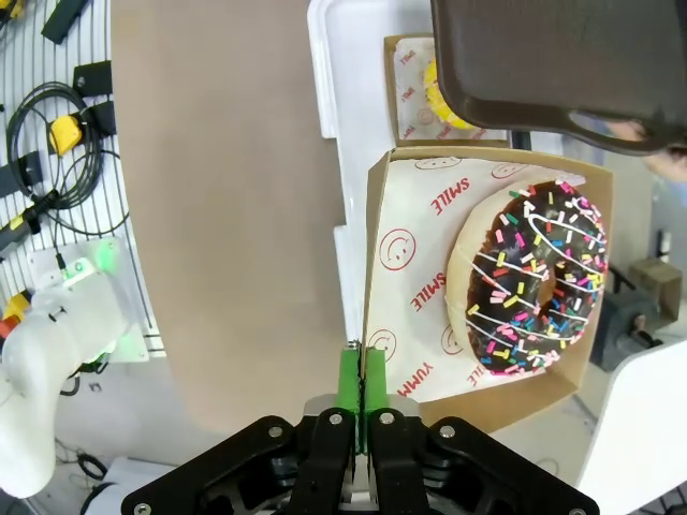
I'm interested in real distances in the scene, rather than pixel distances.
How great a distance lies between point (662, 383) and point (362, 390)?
0.829m

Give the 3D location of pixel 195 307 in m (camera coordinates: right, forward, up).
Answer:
(-0.196, 0.487, -0.053)

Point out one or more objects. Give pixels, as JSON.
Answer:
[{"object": "brown tray", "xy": [568, 64]}, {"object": "cardboard box", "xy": [498, 412]}]

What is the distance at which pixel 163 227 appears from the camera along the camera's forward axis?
1.486 ft

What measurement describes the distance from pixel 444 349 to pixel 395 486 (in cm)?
12.4

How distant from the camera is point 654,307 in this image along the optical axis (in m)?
1.141

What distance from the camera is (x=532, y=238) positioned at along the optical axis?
0.528 feet

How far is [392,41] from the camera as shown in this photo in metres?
0.377

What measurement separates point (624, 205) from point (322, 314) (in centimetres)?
159.2

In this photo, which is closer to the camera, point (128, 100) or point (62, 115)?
point (128, 100)

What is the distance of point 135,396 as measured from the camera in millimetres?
1606

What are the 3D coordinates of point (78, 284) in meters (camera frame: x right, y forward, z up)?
(-0.440, 0.541, -0.030)

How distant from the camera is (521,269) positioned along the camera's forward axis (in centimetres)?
16.2

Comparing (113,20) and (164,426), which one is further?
(164,426)

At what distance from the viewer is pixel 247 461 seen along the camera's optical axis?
0.310 ft

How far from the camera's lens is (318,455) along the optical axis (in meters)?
0.096

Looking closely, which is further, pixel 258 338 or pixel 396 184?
pixel 258 338

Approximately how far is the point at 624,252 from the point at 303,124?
5.584 ft
